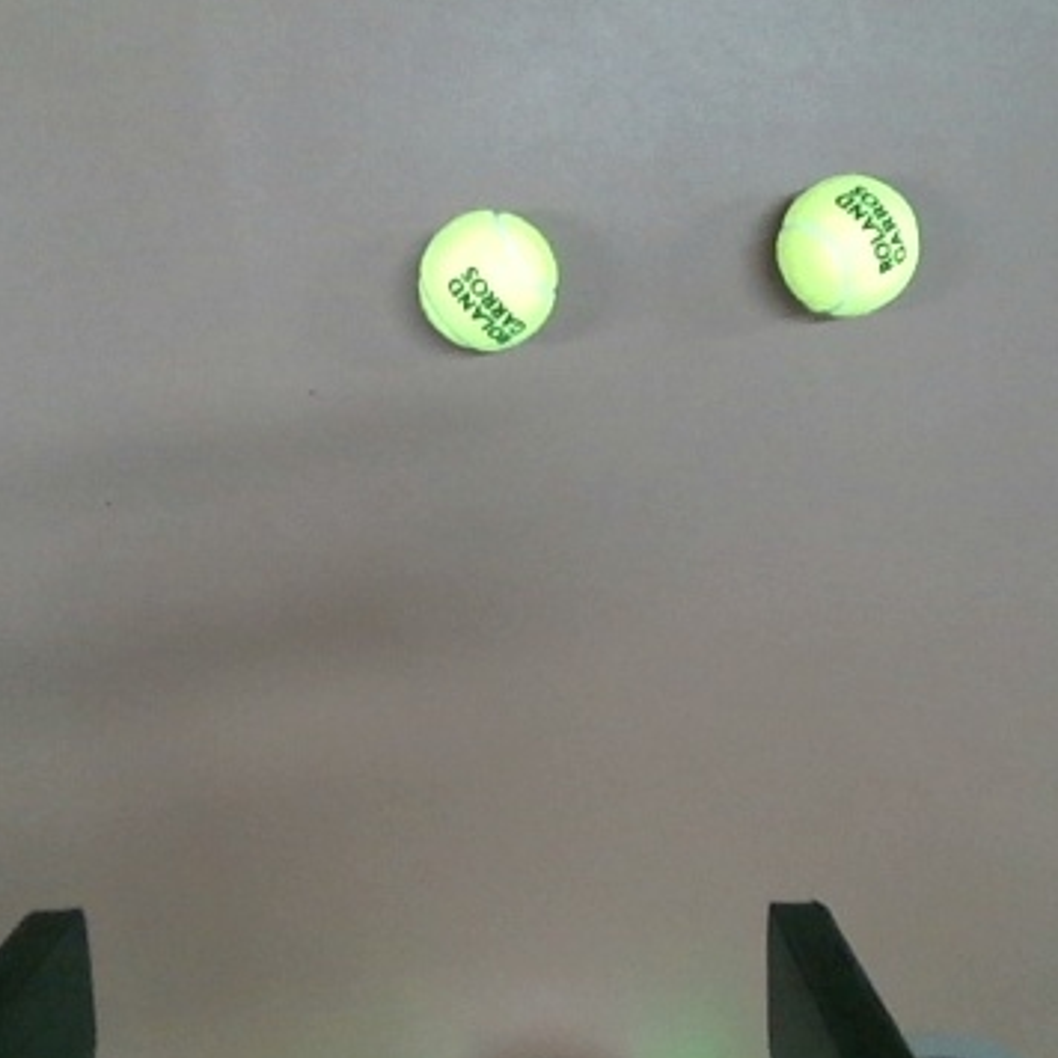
how wide would u say the tennis ball at (488, 271) is
In cm, please. Use a full sentence.
The real-world width of the tennis ball at (488, 271) is close to 7 cm.

What is the distance between the camera and the tennis ball at (488, 271) (cm)? Use a full sentence.
Relative to the camera, the tennis ball at (488, 271) sits at a depth of 54 cm.

